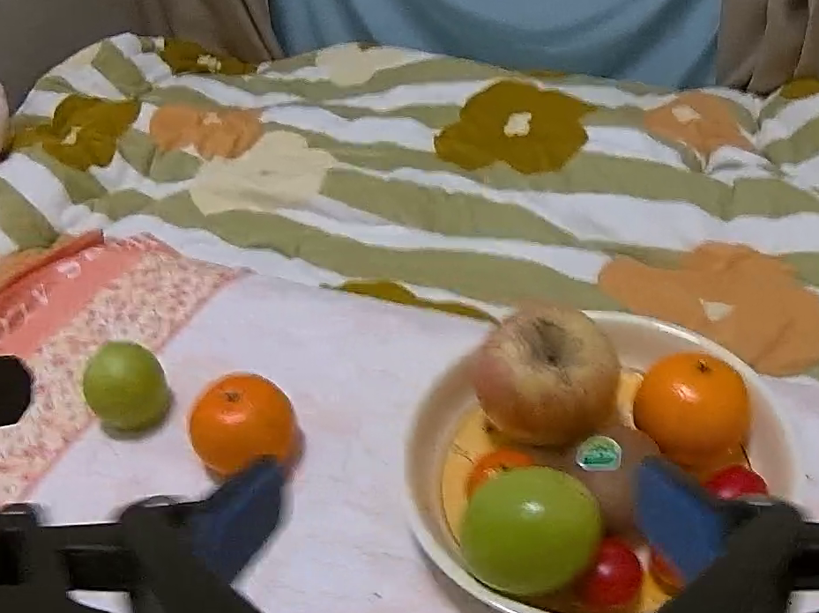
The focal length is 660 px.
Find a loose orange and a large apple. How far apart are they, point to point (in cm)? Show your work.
Loose orange: pixel (243, 425), depth ≈ 32.1 cm
Large apple: pixel (547, 376), depth ≈ 30.3 cm
Difference in the image plane ≈ 15.3 cm
Depth difference = 32.1 - 30.3 = 1.8 cm
Distance = sqrt(difference in the image plane^2 + depth difference^2) = sqrt(15.3^2 + 1.8^2) = 15.4 cm
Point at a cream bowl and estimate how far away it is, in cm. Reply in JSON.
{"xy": [425, 437], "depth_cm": 32.9}
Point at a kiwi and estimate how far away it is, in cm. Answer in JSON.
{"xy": [611, 470], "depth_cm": 27.6}
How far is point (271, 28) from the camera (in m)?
1.546
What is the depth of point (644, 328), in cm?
36.9
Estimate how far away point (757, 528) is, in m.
0.084
